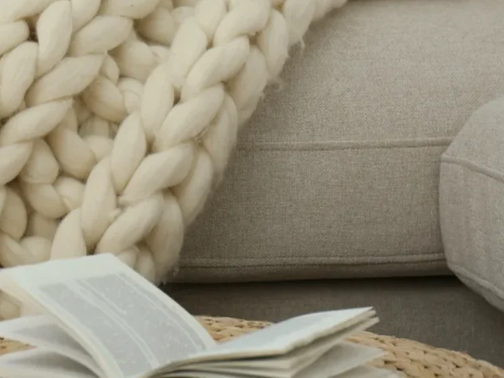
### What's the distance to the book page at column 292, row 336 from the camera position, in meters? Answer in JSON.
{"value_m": 0.955}

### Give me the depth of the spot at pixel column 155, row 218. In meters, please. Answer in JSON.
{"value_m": 1.193}

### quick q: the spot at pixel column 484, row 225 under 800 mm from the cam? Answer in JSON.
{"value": false}

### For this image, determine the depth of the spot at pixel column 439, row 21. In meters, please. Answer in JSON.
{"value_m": 1.379}

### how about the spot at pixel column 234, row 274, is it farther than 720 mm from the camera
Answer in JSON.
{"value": true}

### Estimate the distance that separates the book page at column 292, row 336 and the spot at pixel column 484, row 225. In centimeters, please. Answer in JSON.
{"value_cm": 34.6}

